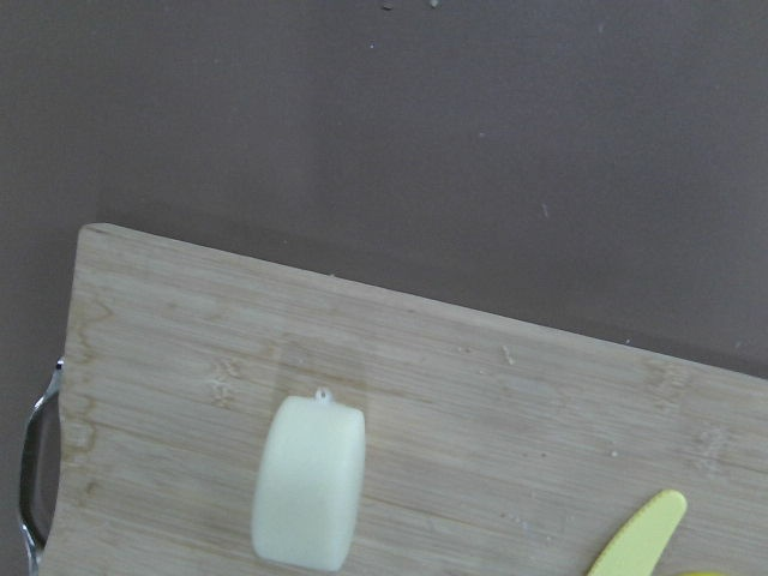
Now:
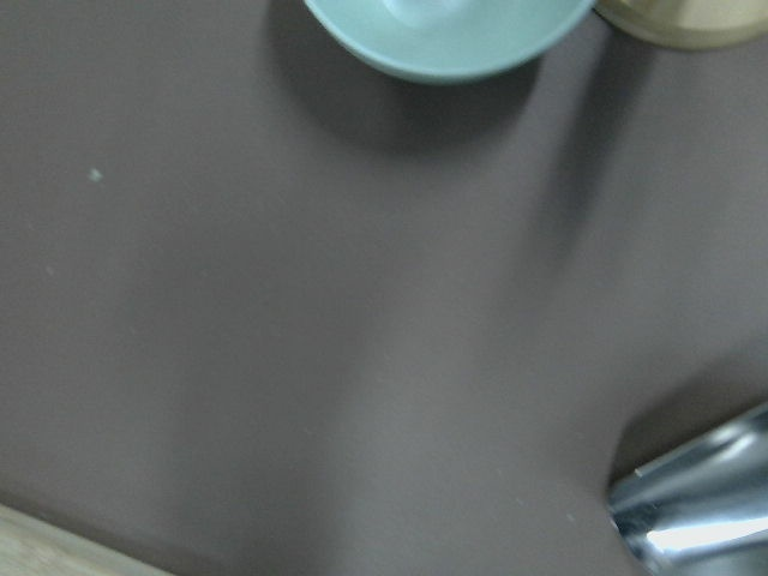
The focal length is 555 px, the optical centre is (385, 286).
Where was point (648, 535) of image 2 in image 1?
out of view
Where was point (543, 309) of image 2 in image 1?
out of view
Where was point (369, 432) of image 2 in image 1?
out of view
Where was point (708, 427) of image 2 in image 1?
out of view
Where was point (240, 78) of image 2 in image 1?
out of view
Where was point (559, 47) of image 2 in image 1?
out of view
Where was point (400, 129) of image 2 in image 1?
out of view
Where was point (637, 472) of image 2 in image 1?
out of view
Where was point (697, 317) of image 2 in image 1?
out of view
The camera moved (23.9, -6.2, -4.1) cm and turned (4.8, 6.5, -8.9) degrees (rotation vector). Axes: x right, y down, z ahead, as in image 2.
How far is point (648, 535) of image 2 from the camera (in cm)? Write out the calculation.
Match in image 1: out of view, so can't triangulate
Depth: about 27.0 cm
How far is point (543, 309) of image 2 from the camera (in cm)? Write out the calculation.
Match in image 1: out of view, so can't triangulate
Depth: about 27.3 cm
